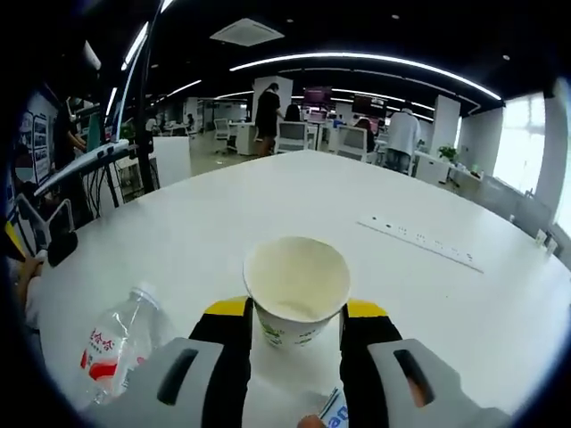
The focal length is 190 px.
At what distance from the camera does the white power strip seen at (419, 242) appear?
It's about 29 cm away.
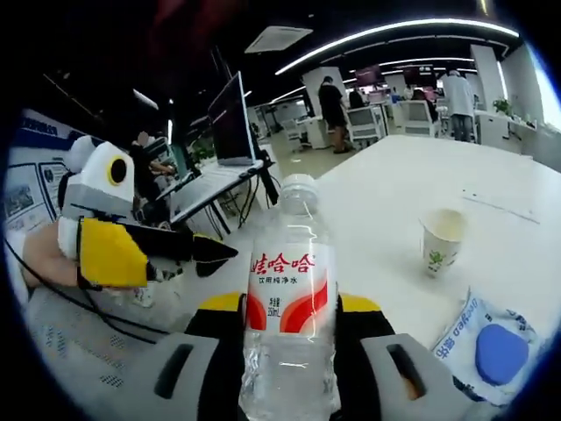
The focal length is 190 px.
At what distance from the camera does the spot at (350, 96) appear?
It's about 223 cm away.
